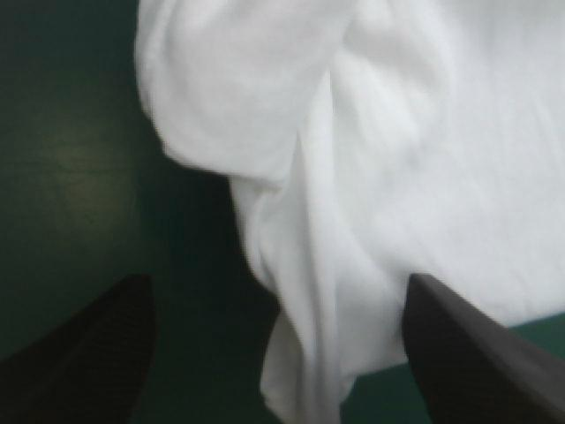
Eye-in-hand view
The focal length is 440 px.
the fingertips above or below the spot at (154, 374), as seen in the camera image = above
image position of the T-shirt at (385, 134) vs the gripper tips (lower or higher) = higher
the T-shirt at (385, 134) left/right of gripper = right
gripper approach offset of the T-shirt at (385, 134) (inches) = 0.3
